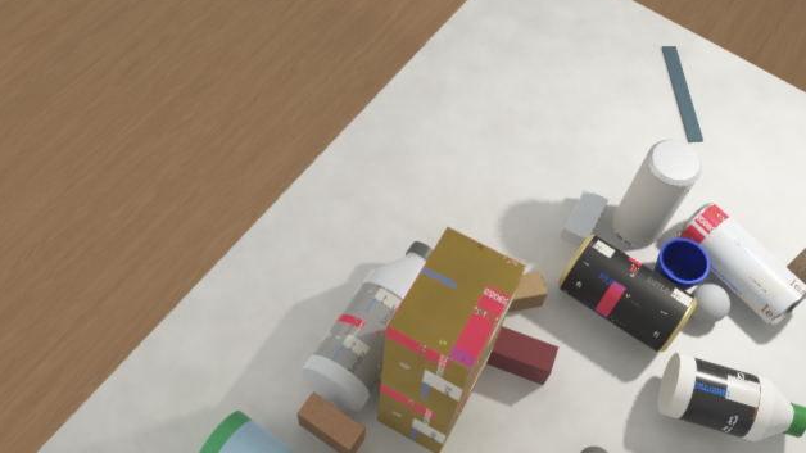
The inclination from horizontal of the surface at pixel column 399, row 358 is 90°.
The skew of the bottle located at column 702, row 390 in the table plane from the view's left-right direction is 17°.
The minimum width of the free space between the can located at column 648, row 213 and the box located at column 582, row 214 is 1.2 cm.
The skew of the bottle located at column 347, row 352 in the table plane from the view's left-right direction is 59°.
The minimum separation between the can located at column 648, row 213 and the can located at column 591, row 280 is 3.5 cm.
